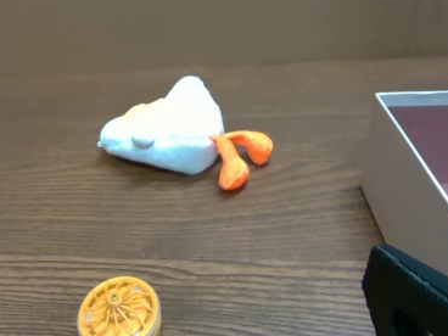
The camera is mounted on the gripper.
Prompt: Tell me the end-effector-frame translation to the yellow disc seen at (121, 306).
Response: Move 0.033m left, 0.141m down and 0.098m forward.

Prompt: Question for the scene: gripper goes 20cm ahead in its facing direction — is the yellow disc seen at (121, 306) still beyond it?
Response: No

